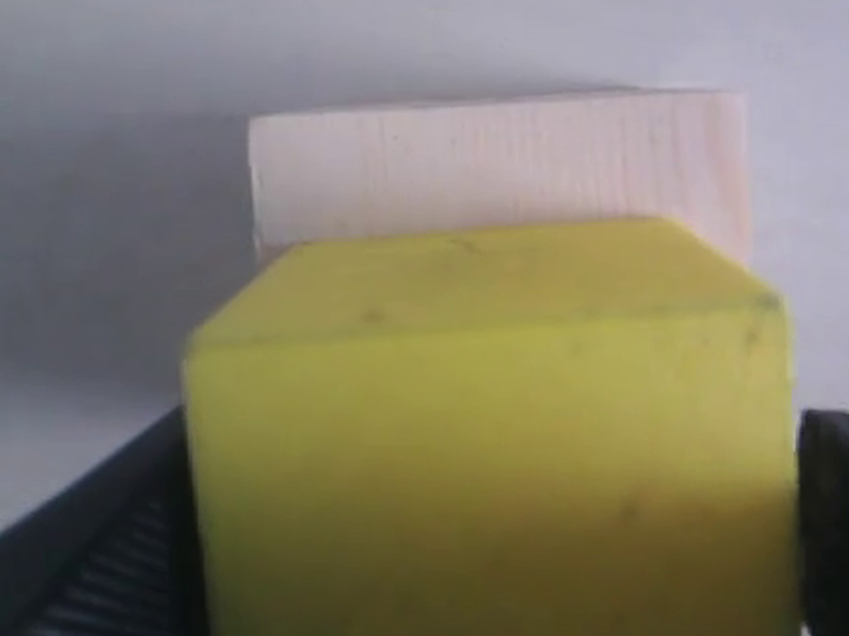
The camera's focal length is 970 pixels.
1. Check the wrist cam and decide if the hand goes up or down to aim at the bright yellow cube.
Up.
